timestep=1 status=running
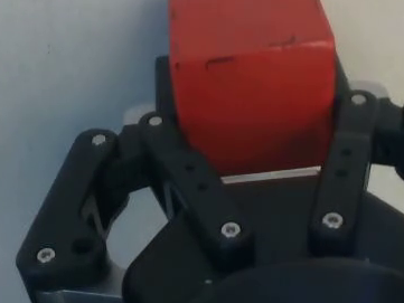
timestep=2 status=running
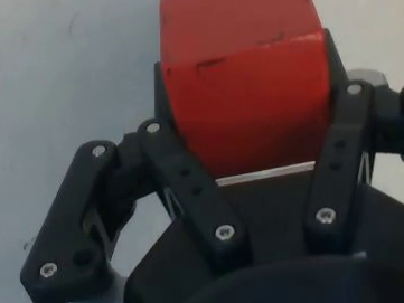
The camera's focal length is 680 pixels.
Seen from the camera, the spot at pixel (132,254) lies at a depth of 47.5 centimeters.
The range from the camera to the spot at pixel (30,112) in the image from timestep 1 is 29.2 centimeters.
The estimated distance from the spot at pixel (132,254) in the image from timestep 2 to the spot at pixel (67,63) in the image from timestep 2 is 15.6 centimeters.
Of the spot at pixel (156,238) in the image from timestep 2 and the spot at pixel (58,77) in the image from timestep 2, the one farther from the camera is the spot at pixel (156,238) in the image from timestep 2.
